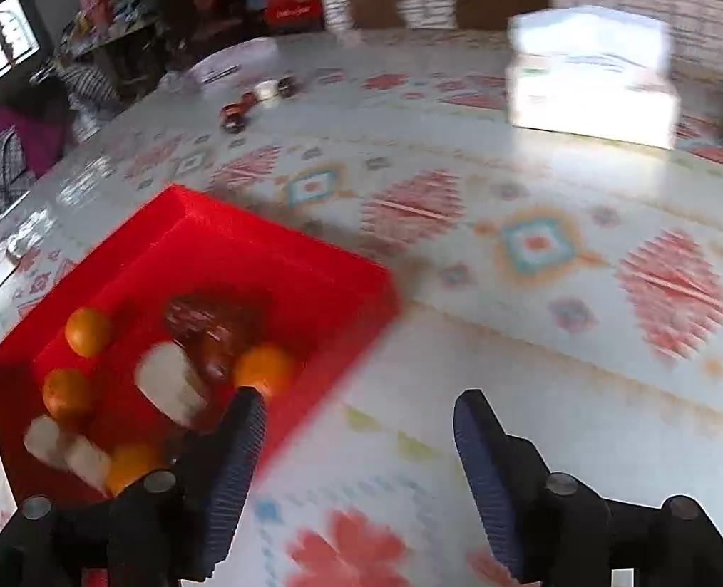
Question: How far is the spot at pixel [205, 382] located from the spot at pixel [295, 329]?
(A) 8.7 cm
(B) 5.8 cm
Answer: B

Question: Next, the distance between the spot at pixel [88, 40] and the spot at pixel [179, 67].
(A) 138.0 cm
(B) 80.2 cm
Answer: A

Question: distance camera the spot at pixel [519, 274]
(A) 23.8 cm
(B) 14.7 cm
(C) 9.0 cm
Answer: A

Question: Tell me the distance from the camera to the spot at pixel [88, 40].
(A) 310.3 cm
(B) 940.4 cm
(C) 449.1 cm
(D) 649.8 cm
Answer: A

